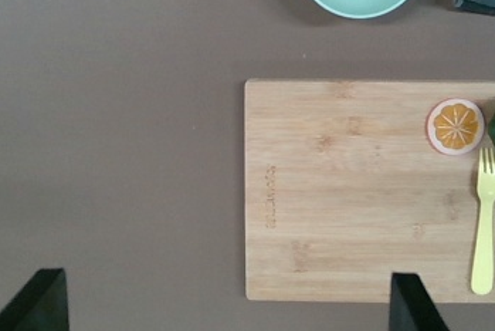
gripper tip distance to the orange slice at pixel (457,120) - 17 inches.
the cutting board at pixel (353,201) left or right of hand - Right.
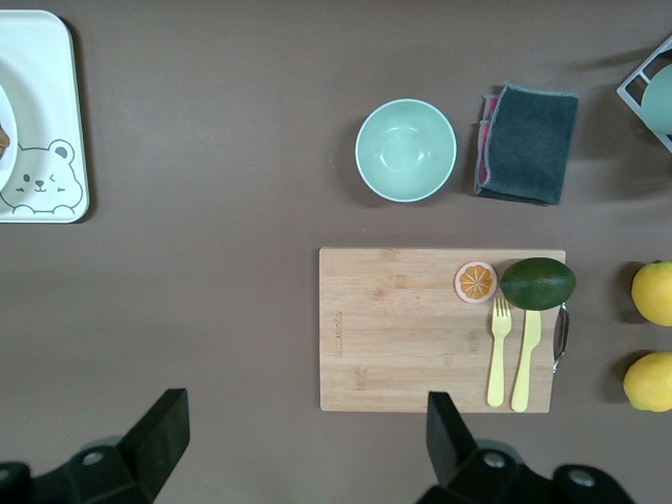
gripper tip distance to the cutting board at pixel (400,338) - 16 inches.
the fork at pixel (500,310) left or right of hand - Right.
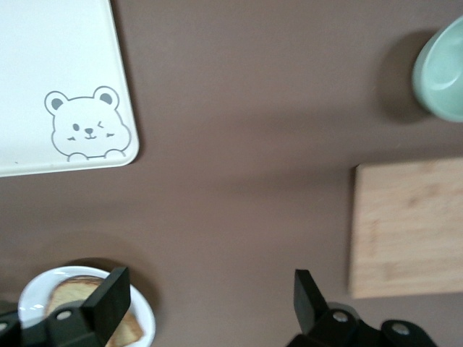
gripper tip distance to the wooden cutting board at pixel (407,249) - 16 inches.
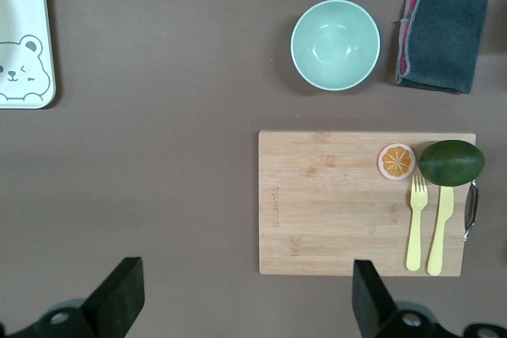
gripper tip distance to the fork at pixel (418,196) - 18 inches.
